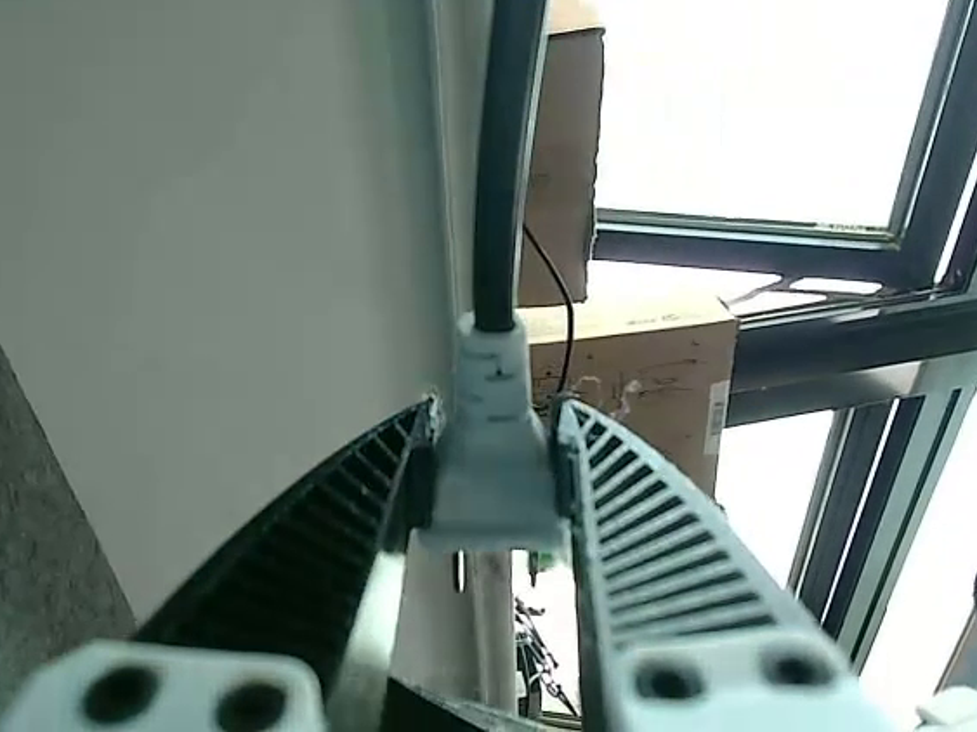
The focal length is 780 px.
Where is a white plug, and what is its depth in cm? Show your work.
Position in the image: (495, 484)
Edge pixels: (491, 549), (498, 334)
Size in pixels = sqrt((498 - 491)^2 + (549 - 334)^2) = 215 px
Actual size: about 3.5 cm
Distance from the camera = focal length * actual size / size in pixels = 780 * 3.5 / 215 = 12.7 cm
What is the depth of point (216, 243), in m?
0.40
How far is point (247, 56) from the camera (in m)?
0.37
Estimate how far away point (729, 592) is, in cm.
8.8
